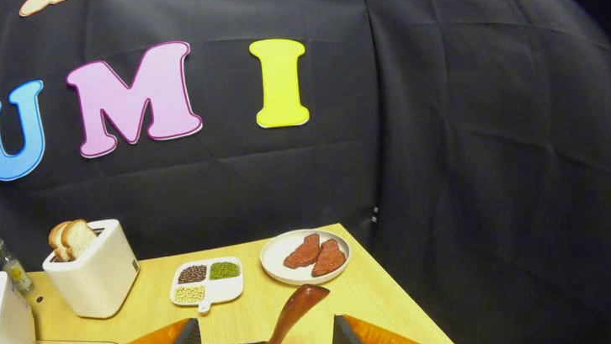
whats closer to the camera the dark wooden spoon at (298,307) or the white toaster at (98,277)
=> the dark wooden spoon
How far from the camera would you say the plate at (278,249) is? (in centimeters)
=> 61.5 centimeters
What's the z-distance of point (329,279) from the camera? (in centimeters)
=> 50.2 centimeters
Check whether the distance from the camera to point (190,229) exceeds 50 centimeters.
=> yep
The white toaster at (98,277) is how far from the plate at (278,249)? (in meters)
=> 0.414 meters
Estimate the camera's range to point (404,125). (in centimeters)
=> 85.1 centimeters
